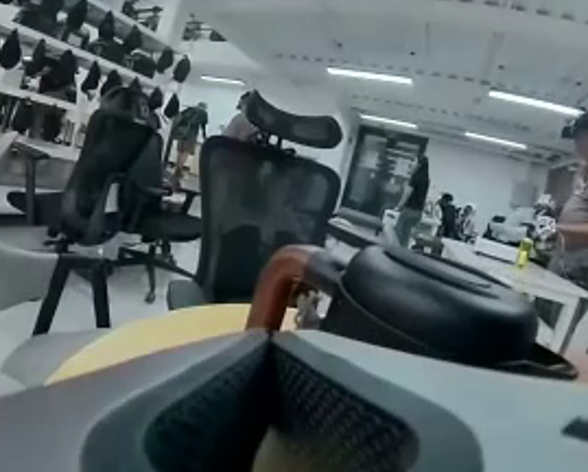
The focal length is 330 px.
Q1. The surface at [278, 57] vs the surface at [396, 33]: is the first one nearer the camera? Reply YES or NO.
A1. NO

Q2. The surface at [401, 12] vs the surface at [46, 348]: is the first one nearer the camera? Reply YES or NO.
A2. NO

Q3. The surface at [492, 25] vs the surface at [532, 121]: is the first one nearer the camera? Reply YES or NO.
A3. YES

Q4. How much distance separates the camera from the surface at [294, 73]?
A4. 15.0 ft

